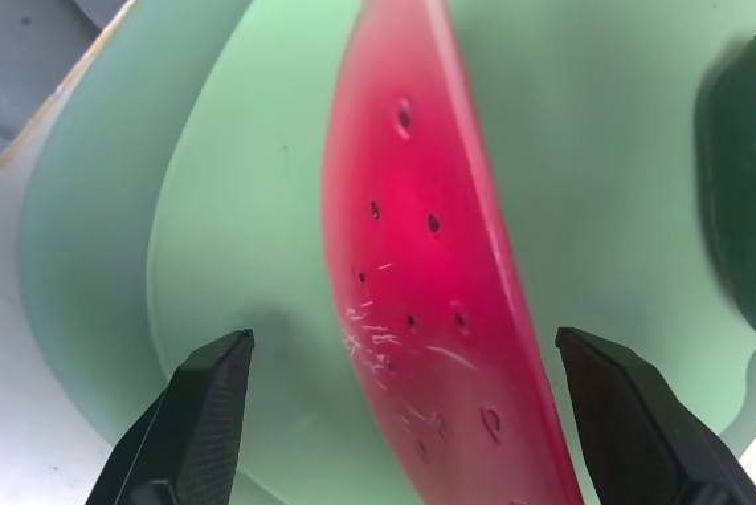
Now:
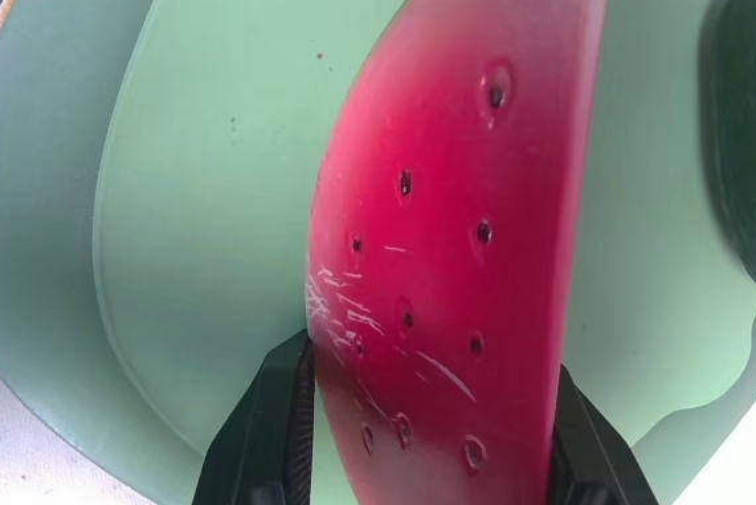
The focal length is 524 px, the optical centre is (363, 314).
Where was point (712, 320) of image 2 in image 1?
[711, 358]
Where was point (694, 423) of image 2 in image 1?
hidden
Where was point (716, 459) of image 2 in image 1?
hidden
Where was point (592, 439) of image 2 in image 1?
on the gripper
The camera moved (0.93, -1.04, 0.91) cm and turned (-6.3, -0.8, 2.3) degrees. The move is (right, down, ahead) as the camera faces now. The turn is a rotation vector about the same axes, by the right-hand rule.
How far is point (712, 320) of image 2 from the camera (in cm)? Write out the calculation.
Match in image 1: (711, 358)
Lens distortion: small
With the camera's turn undone = (711, 358) rotated by (6.3, 0.8, -2.3) degrees = (721, 286)
Disparity in y = 286 − 320 = -34 px
Pixels from centre = 286 − 314 = -28 px
Depth = (focal length × move down − pixels from centre × move ahead) / disparity = (524 × (-1.04) − (-28) × 0.91) / (-34) = (-544.96 − (-25.48)) / (-34) = -519.48 / (-34) = 15.3 cm
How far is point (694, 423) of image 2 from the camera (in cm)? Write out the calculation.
Match in image 1: hidden, so can't triangulate
Estimated depth ≈ 16.3 cm
